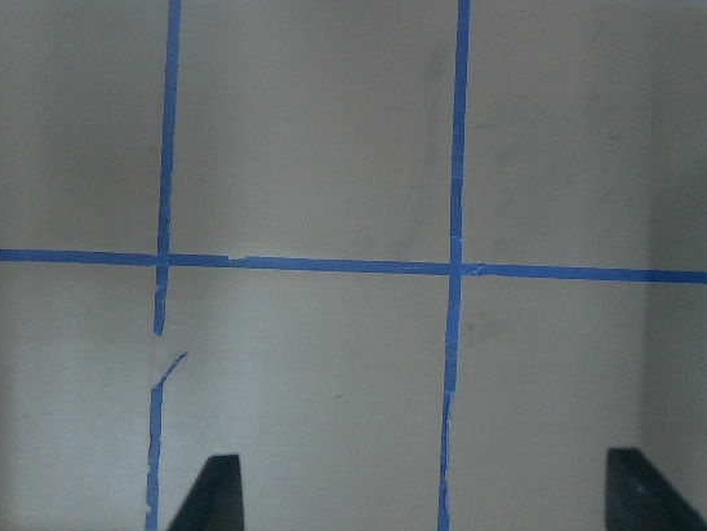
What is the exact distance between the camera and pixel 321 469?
509 millimetres

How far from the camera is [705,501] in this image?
19.46 inches

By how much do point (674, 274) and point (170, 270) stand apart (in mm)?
423

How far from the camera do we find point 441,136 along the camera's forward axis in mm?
494

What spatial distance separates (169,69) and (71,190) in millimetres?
131

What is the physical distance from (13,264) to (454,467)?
1.341ft

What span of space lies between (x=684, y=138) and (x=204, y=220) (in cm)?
40.9

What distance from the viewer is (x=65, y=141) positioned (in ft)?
1.671

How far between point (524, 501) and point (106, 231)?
418 mm

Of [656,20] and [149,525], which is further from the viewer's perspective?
[149,525]

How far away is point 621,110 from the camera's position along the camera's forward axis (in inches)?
19.14

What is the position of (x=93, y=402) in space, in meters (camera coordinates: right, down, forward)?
(-0.219, 0.115, 0.516)

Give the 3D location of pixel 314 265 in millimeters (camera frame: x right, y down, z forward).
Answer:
(-33, 0, 503)

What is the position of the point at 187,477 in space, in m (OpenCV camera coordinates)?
(-0.139, 0.178, 0.514)

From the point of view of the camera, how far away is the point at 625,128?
486mm

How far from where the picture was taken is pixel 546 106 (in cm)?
48.9

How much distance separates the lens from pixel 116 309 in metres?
0.512

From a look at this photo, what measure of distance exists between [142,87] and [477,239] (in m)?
0.310

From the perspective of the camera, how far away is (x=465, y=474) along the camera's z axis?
1.651 feet
